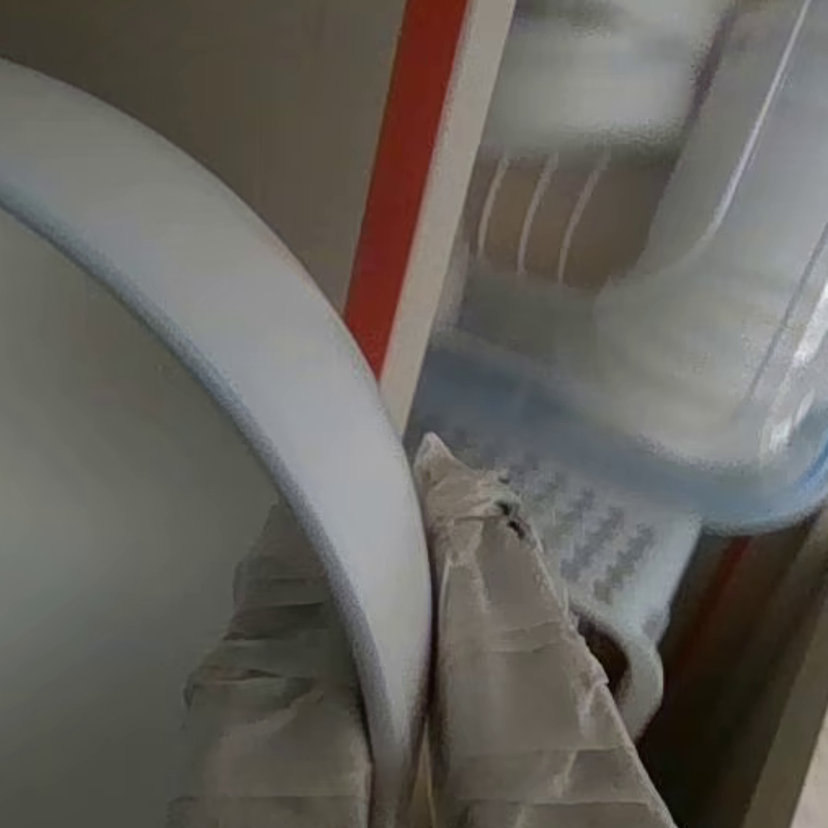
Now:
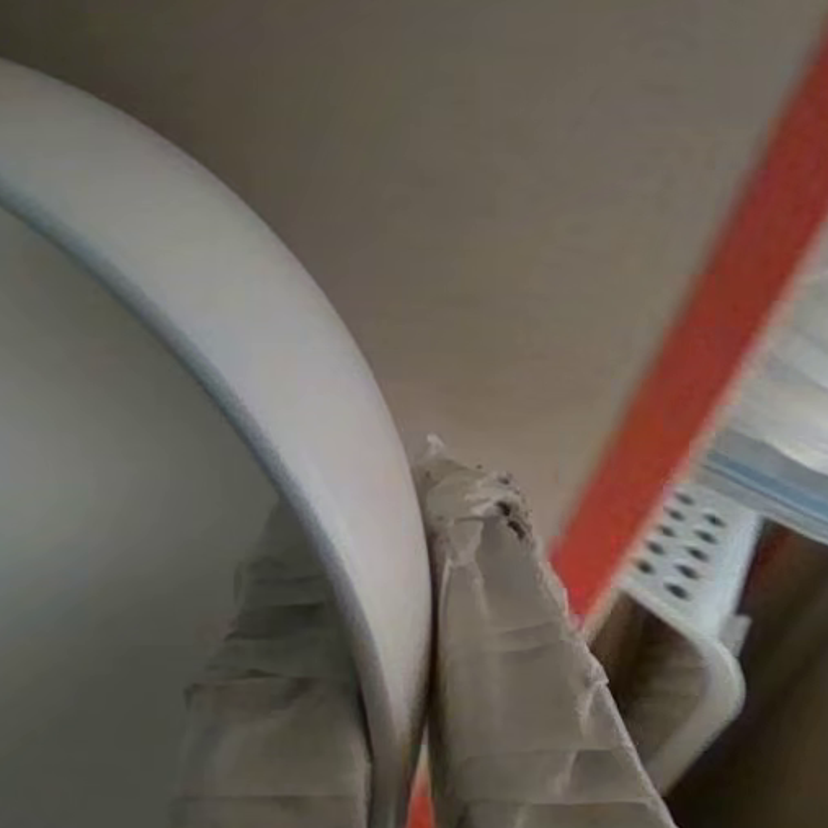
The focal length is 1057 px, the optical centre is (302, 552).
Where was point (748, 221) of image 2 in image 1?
[381, 165]
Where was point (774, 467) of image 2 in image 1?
[653, 456]
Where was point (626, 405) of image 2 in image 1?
[339, 310]
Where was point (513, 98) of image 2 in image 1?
[239, 105]
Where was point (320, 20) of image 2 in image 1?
[117, 67]
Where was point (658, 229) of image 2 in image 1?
[335, 181]
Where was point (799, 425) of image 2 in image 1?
[664, 413]
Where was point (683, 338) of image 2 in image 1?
[362, 254]
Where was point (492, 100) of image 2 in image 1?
[226, 108]
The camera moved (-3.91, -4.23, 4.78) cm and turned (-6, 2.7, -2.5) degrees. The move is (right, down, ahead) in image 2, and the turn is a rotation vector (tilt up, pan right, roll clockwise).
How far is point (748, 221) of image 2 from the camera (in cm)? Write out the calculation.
Same point in image 1: (381, 165)
Lens distortion: small
With the camera's turn undone = (381, 165) rotated by (6, -2.7, 2.5) degrees = (353, 38)
Disparity in x = 353 - 748 = -395 px
Pixels from centre = 353 - 302 = 51 px
Depth = (focal length × move right - pixels from centre × move ahead) / disparity = (1057 × (-3.91) - 51 × 4.78) / (-395) = (-4132.87 - 243.78) / (-395) = -4376.65 / (-395) = 11.1 cm
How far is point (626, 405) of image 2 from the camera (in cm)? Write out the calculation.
Same point in image 1: (339, 310)
Lens distortion: small
With the camera's turn undone = (339, 310) rotated by (6, -2.7, 2.5) degrees = (303, 191)
Disparity in x = 303 - 626 = -323 px
Pixels from centre = 303 - 302 = 1 px
Depth = (focal length × move right - pixels from centre × move ahead) / disparity = (1057 × (-3.91) - 1 × 4.78) / (-323) = (-4132.87 - 4.78) / (-323) = -4137.65 / (-323) = 12.8 cm
